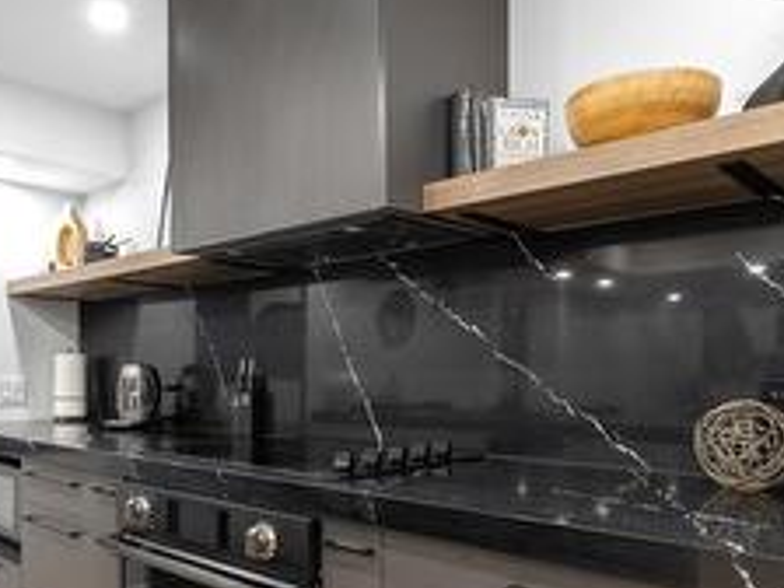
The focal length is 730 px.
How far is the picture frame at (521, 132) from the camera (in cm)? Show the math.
Endpoints: (513, 96), (513, 165)
Physical size ≈ 15.3 cm
Size in pixels = 165 − 96 = 69 px
Distance from the camera = focal length × physical size ÷ size in pixels = 730 × 15.3 ÷ 69 = 161.9 cm
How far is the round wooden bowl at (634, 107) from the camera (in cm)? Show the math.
Endpoints: (564, 119), (722, 82)
Physical size ≈ 30.2 cm
Size in pixels = √((722 − 564)² + (119 − 82)²) = 162 px
Distance from the camera = focal length × physical size ÷ size in pixels = 730 × 30.2 ÷ 162 = 136.1 cm
